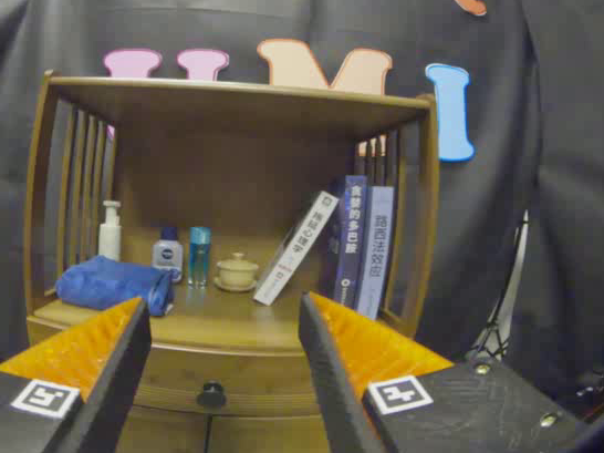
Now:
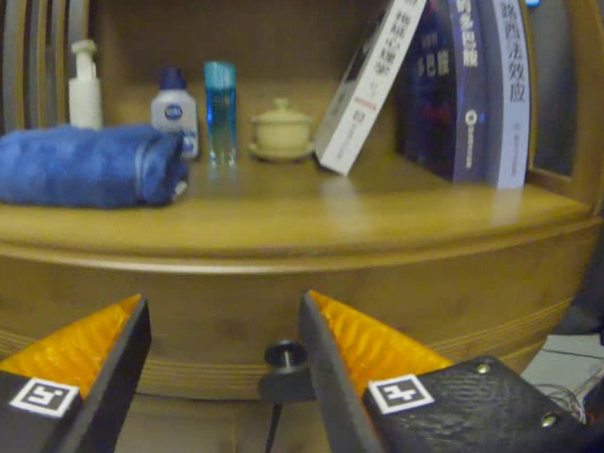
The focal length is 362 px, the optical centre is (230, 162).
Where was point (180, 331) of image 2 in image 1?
[159, 372]
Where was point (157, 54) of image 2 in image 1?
[160, 202]
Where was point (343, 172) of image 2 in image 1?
[268, 305]
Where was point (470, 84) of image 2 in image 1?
[348, 263]
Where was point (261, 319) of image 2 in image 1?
[207, 372]
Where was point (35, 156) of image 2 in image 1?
[93, 286]
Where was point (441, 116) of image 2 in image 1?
[331, 277]
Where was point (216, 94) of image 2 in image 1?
[196, 247]
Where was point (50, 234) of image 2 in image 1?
hidden
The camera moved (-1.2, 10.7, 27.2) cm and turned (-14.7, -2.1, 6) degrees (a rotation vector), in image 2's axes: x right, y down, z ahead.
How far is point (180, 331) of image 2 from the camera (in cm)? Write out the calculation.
Match in image 1: (159, 372)
Lens distortion: too large to triangulate
Estimated depth ≈ 19.3 cm
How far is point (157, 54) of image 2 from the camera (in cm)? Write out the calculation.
Match in image 1: (160, 202)
Lens distortion: too large to triangulate
Estimated depth ≈ 51.6 cm
